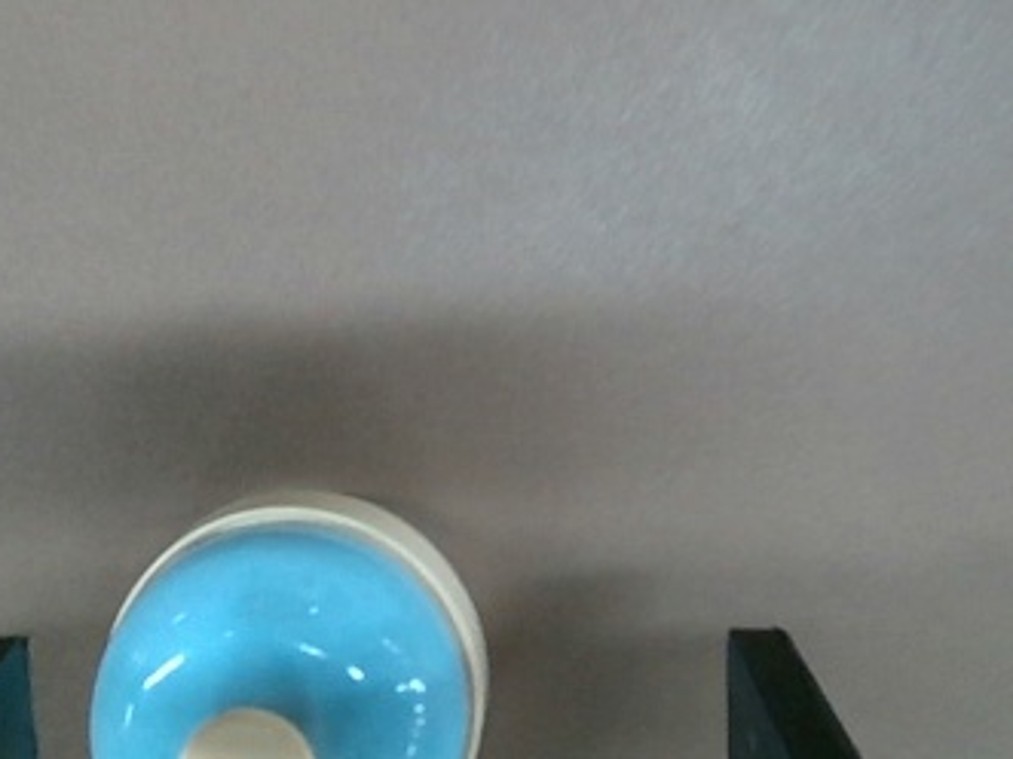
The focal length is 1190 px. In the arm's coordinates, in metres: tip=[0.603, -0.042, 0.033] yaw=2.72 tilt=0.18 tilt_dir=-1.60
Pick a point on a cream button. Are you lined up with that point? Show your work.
Cream button: at (292, 748)
Going straight down, the gripper lands at: (388, 630)
Offset right in the image ≈ -0.012 m
Offset up in the image ≈ -0.013 m
Image right, in the arm's axes = (cos(yaw), sin(yaw)) = (cos(2.72), sin(2.72)) = (-0.912, 0.409)
Image up, in the arm's axes = (-sin(yaw), cos(yaw)) = (-0.409, -0.912)
Move = offset right × image right + offset up × image up = -0.012 × (-0.912, 0.409) + (-0.013) × (-0.409, -0.912) = (0.016, 0.007) m
Goal = tip + move = (0.603, -0.042) + (0.016, 0.007) = (0.619, -0.035) m
Length of the move = √(0.016² + 0.007²) = 0.017 m
Lined up (within 0.02 m)? 0.017 < 0.02, so yes
